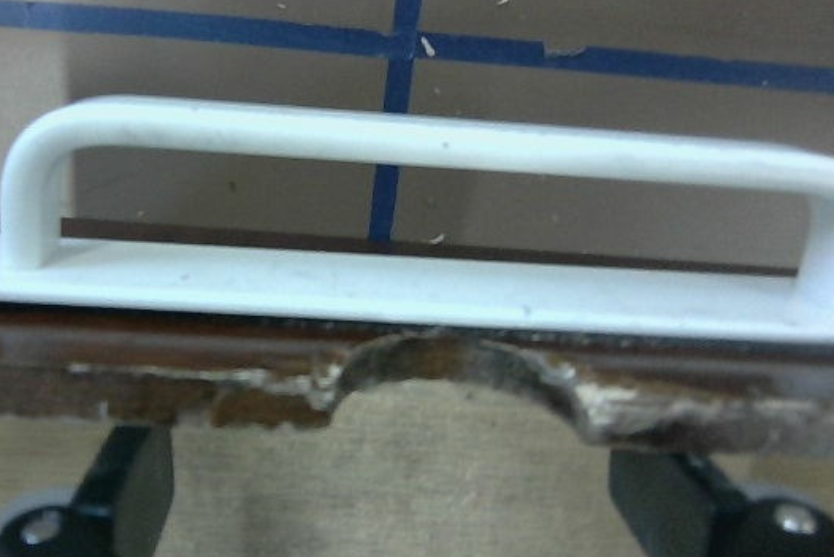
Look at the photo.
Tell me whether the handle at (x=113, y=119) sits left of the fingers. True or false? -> True.
